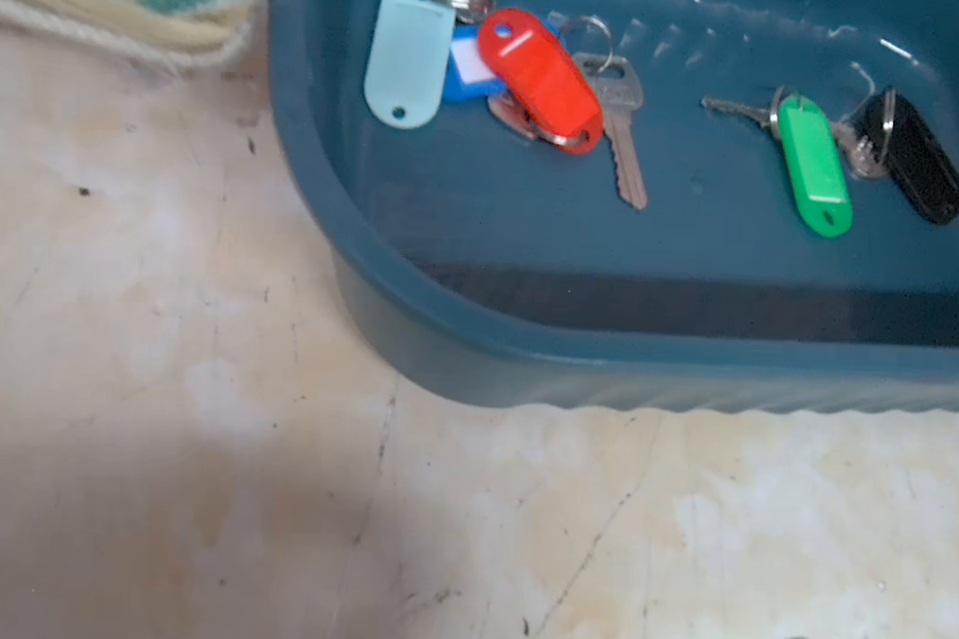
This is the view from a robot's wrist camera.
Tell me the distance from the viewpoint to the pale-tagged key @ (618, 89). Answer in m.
0.196 m
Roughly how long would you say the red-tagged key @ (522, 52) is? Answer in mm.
49 mm
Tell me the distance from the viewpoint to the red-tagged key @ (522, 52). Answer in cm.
18.3 cm
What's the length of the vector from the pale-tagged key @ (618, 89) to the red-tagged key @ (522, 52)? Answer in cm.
3.5 cm
